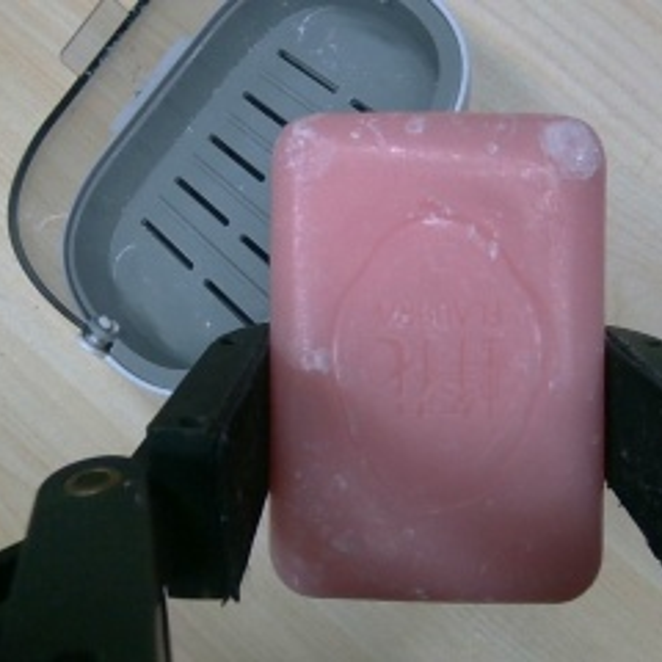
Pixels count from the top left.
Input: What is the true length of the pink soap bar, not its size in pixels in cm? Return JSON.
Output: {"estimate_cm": 7.1}
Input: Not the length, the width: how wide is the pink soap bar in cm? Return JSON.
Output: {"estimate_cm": 4.9}
